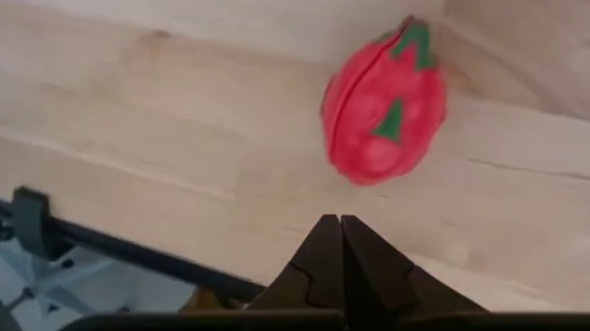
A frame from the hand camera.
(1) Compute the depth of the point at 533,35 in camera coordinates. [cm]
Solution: Close to 15.2 cm.
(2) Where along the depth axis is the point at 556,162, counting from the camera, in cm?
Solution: 16.8 cm from the camera.
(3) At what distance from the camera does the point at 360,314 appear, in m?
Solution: Estimated at 0.082 m.
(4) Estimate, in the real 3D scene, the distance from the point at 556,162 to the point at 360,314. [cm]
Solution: I'd say 13.8 cm.
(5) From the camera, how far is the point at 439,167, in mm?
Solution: 185 mm.
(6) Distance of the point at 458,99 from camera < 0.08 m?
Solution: No.
